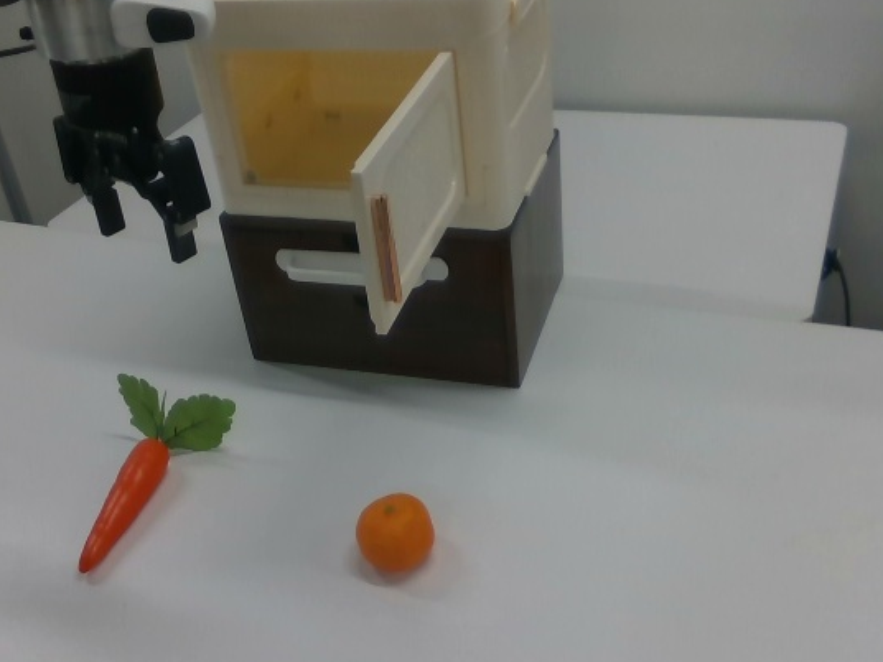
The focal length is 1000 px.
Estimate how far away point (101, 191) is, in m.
0.838
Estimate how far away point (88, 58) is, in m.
0.708
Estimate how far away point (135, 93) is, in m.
0.739
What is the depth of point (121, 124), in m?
0.742
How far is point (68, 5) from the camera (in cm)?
68.7
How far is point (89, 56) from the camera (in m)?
0.707
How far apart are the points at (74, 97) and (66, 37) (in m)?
0.050
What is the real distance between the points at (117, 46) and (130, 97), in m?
0.041
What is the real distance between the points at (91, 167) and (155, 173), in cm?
5.8
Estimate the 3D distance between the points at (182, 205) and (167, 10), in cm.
14.1
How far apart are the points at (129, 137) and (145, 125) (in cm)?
1.7
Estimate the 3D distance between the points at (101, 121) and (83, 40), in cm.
6.2
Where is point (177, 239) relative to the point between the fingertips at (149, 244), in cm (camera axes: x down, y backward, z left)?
-0.1, 4.3, -3.2
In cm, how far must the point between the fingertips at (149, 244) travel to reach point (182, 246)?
5.6
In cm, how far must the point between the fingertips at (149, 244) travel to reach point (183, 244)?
5.9
